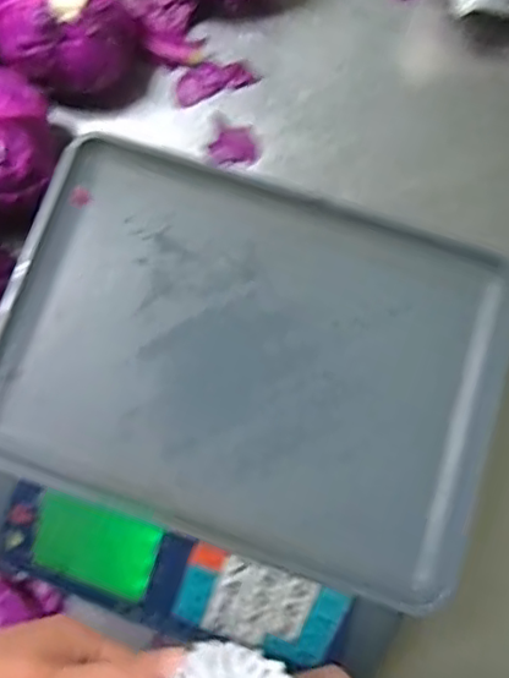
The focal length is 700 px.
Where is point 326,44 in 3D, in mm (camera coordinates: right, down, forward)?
(69, -283, 642)

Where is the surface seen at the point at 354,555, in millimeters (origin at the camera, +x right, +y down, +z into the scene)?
(63, 134, 467)

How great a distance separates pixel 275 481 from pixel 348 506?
0.160 ft

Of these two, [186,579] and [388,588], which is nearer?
[388,588]

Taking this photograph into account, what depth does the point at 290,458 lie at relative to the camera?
1.553 ft

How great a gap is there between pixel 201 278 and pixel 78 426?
0.131 m

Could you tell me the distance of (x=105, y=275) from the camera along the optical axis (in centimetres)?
49.1

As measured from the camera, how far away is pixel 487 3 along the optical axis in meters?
0.587

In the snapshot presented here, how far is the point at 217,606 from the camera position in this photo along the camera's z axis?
0.529 metres

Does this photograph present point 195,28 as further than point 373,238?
Yes

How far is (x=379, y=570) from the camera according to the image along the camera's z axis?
0.466m

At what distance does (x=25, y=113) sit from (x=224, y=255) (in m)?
0.205

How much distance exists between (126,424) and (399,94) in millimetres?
391

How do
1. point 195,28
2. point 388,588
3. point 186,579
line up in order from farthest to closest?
point 195,28, point 186,579, point 388,588

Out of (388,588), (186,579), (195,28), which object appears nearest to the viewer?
(388,588)

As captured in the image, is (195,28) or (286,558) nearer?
(286,558)

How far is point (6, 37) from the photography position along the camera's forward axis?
55.8 cm

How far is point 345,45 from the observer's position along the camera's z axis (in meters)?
0.643

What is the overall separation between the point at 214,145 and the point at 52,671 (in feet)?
1.445

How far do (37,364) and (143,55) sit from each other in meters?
0.333

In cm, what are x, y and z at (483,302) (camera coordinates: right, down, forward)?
(15.7, -2.6, 48.2)

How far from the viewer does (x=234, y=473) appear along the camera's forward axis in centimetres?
47.3

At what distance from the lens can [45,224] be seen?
48.2 centimetres
